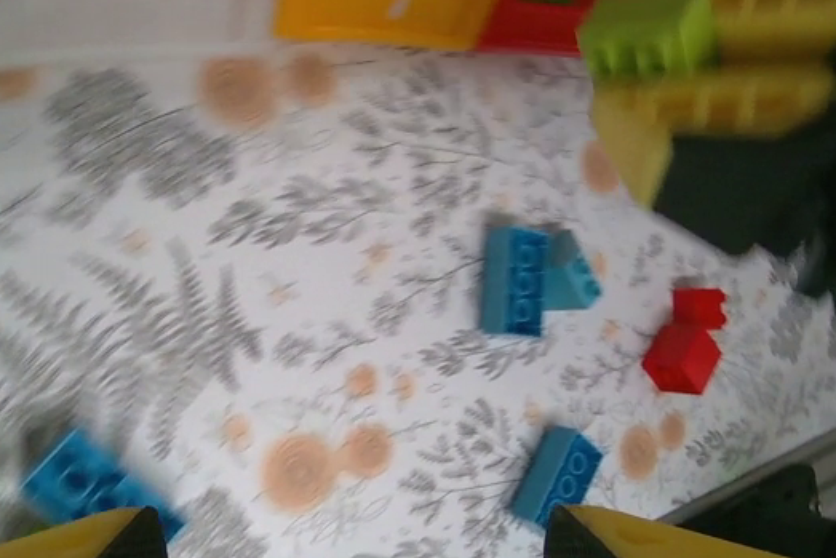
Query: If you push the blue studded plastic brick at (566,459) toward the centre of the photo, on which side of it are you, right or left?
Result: right
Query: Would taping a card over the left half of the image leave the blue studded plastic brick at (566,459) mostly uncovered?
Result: yes
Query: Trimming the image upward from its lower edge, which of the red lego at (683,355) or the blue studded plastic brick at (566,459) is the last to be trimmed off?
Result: the red lego
